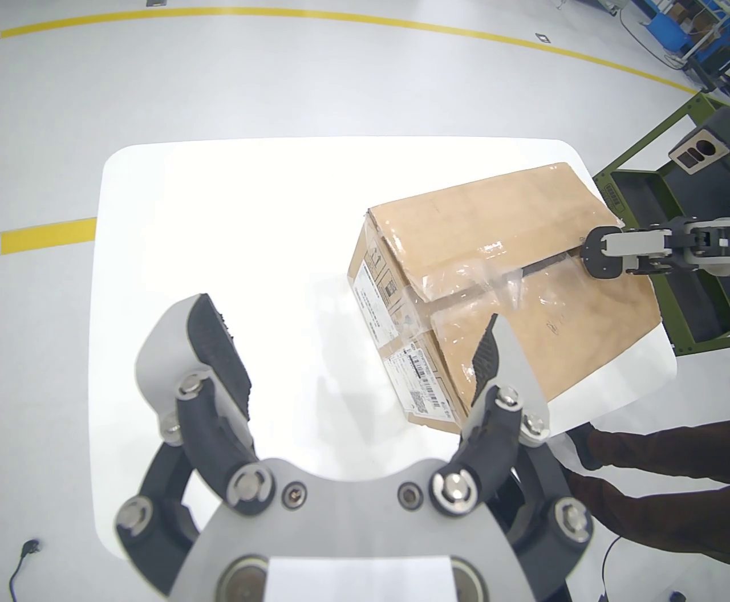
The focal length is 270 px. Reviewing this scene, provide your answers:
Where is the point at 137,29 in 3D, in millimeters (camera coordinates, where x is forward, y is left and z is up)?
(1343, 1222, 1548)

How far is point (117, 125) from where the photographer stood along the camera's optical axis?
1.132 metres

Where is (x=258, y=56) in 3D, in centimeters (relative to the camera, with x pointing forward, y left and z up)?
(143.3, 53.6, 138.5)

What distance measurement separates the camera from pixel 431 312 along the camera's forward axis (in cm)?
24.1

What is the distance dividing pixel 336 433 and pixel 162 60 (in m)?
1.991

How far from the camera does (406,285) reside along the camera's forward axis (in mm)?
252

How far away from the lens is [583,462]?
1019 mm

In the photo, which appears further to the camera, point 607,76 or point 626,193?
point 607,76

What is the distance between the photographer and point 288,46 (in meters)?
1.508

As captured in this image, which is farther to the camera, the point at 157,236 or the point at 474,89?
the point at 474,89

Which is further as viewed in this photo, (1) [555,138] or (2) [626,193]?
(1) [555,138]

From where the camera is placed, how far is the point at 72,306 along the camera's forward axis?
0.882 meters

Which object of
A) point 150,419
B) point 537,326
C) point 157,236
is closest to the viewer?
point 537,326

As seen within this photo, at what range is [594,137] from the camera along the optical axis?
183.7cm

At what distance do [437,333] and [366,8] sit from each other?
8.730ft

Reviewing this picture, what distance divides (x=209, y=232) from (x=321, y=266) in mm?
179

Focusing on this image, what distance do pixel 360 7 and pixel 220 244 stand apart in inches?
97.50

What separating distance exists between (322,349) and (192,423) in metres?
0.316

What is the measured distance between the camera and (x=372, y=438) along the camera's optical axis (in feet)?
1.165

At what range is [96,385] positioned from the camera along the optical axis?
32.0cm

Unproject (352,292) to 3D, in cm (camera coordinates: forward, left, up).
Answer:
(41.7, 0.2, 1.9)

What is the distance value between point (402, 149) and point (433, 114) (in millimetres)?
1351

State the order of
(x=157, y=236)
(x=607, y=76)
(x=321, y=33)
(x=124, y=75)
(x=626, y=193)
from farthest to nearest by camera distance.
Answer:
(x=607, y=76) → (x=321, y=33) → (x=124, y=75) → (x=626, y=193) → (x=157, y=236)
